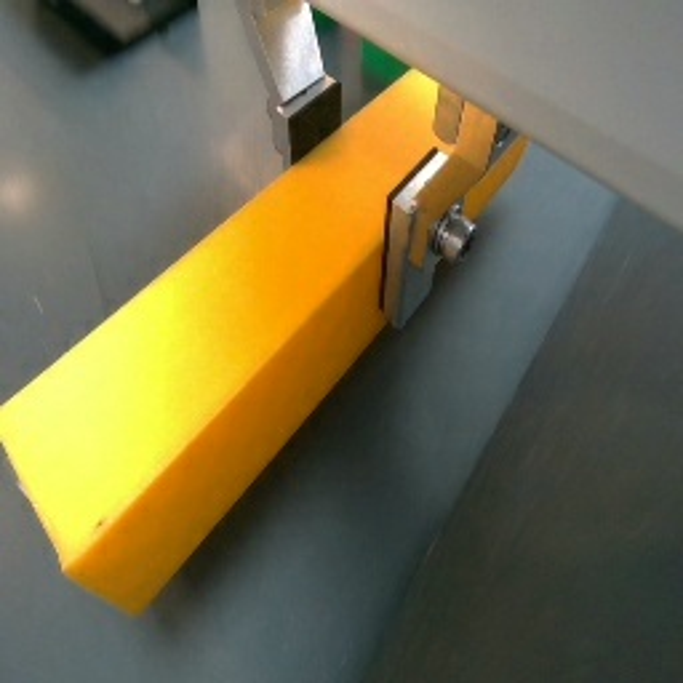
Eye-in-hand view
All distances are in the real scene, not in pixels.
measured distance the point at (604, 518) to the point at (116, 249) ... 7.8 in
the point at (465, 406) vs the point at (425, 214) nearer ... the point at (425, 214)
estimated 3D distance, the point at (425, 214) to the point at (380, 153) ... 1.4 in
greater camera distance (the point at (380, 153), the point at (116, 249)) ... the point at (116, 249)
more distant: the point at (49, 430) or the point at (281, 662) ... the point at (281, 662)
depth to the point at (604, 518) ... 3.9 in
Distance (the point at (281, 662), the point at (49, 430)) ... 3.1 in
